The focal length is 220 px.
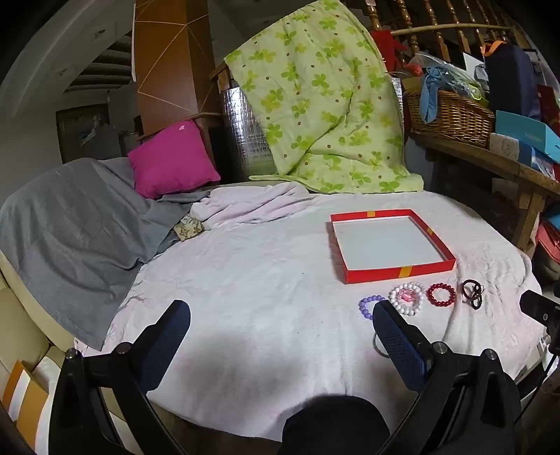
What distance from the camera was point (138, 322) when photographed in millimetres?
388

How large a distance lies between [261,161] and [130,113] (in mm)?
4088

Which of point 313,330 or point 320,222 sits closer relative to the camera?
point 313,330

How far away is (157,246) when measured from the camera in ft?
2.148

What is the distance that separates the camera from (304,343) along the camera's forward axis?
31.4cm

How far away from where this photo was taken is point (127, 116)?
302.9cm

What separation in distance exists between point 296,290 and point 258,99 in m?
1.017

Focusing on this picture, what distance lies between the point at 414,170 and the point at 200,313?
1.330 metres

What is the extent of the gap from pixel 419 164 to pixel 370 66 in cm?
65.7

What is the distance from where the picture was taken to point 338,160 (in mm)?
981

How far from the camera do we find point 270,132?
1036 mm

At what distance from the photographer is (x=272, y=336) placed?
13.16 inches

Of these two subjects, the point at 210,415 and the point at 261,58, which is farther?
the point at 261,58

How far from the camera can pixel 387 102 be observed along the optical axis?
86.9cm

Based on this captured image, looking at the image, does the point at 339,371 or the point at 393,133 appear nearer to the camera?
the point at 339,371

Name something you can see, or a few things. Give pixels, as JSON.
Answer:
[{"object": "grey blanket", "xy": [70, 238]}, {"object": "bracelets", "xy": [397, 298]}]

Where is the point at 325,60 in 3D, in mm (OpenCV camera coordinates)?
(239, -943, 816)

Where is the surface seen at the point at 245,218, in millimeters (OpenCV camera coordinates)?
(-124, -79, 772)
